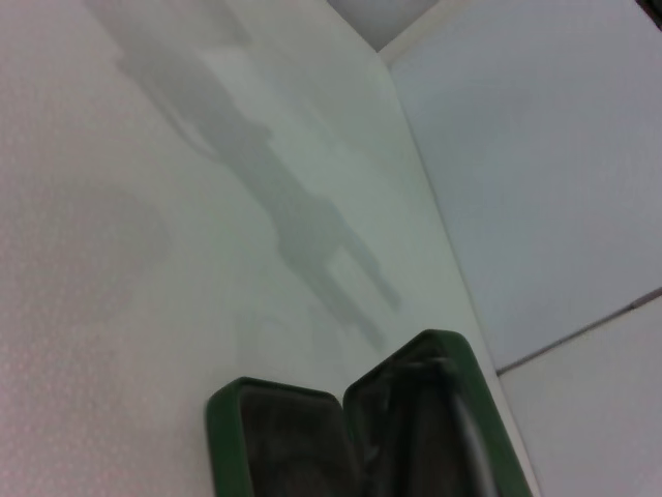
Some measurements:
Q1. Distance between point [419, 129] and point [449, 317] please
A: 21 centimeters B: 11 centimeters
A1. A

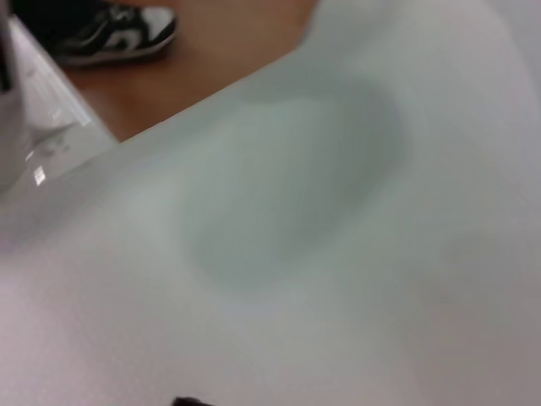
Q2. Distance between point [321, 373] and point [62, 376] please
A: 78 centimeters B: 42 centimeters C: 22 centimeters D: 12 centimeters
A2. D

